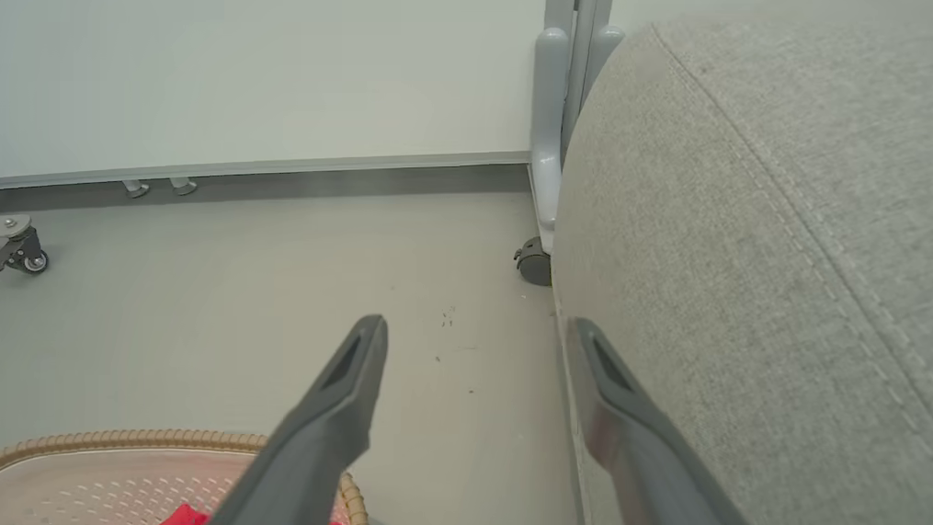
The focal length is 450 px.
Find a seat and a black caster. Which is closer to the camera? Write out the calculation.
Seat: pixel (791, 239), depth ≈ 14.2 cm
Black caster: pixel (533, 261), depth ≈ 55.2 cm
Depths: 14.2 < 55.2
Answer: seat
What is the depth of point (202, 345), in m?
0.537
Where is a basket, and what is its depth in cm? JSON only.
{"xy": [146, 442], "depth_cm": 29.4}
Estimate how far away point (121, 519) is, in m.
0.351
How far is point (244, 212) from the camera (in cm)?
71.2
